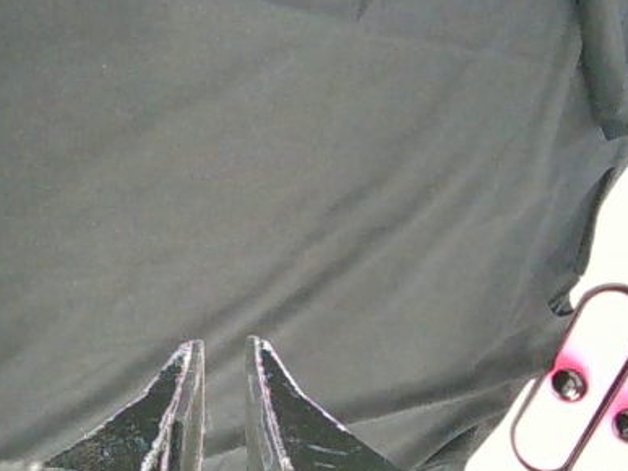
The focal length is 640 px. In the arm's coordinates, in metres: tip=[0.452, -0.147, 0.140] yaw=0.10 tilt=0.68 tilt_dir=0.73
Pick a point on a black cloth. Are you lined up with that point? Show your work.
Black cloth: pixel (41, 133)
Where the gripper would land if it went straight down: (42, 190)
Error right in the image ≈ 0.002 m
Error up in the image ≈ 0.022 m
Image right, in the arm's axes = (cos(yaw), sin(yaw)) = (cos(0.10), sin(0.10)) = (0.995, 0.100)
Image up, in the arm's axes = (-sin(yaw), cos(yaw)) = (-0.100, 0.995)
Move = error right * image right + error up * image up = 0.002 * (0.995, 0.100) + 0.022 * (-0.100, 0.995) = (0.000, 0.022) m
New position = tip + move = (0.452, -0.147) + (0.000, 0.022) = (0.452, -0.125) m
Length of the move = sqrt(0.000^2 + 0.022^2) = 0.022 m
Lined up (within 0.02 m)? 0.022 >= 0.02, so no
